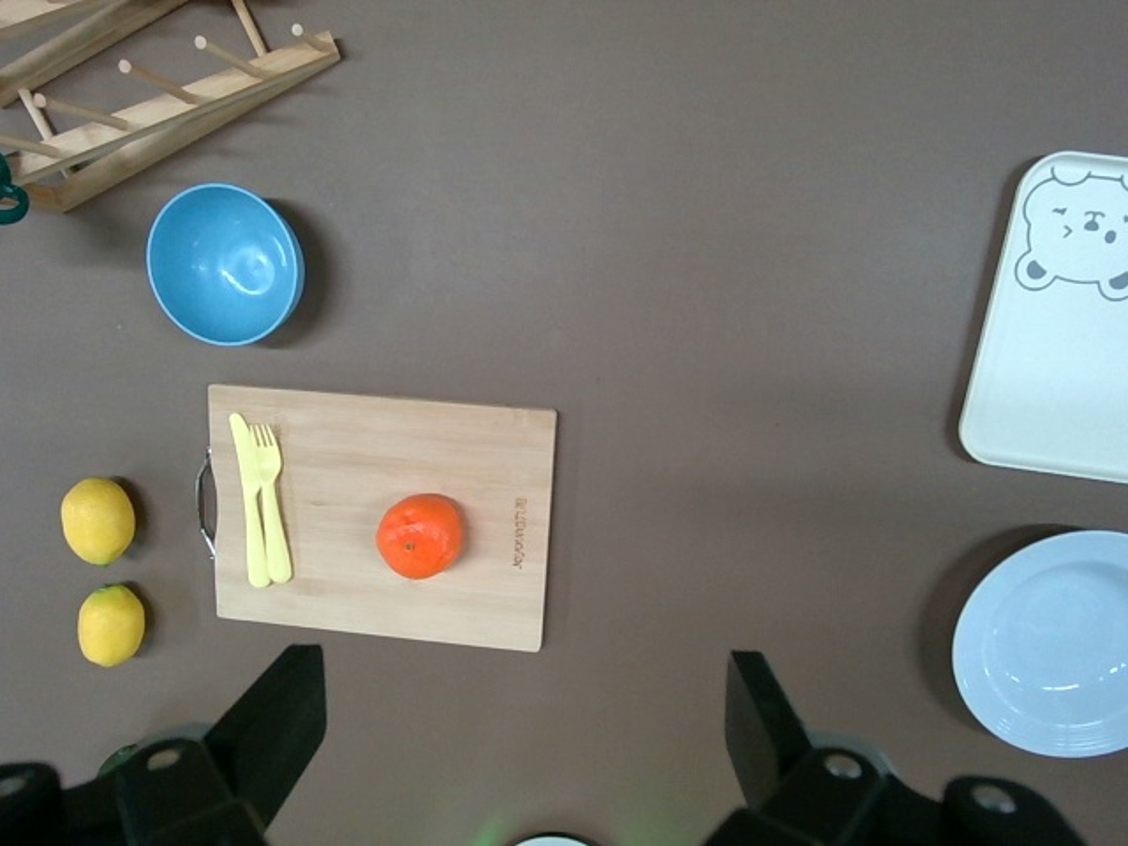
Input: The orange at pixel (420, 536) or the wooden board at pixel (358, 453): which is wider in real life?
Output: wooden board
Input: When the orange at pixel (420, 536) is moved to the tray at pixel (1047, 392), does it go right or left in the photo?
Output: right
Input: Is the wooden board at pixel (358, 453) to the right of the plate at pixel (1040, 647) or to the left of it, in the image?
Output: left
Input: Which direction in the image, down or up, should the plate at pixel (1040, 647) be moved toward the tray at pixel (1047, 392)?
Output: up
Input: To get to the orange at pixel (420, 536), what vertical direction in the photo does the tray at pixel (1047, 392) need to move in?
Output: down
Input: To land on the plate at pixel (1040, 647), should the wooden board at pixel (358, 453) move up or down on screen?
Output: down
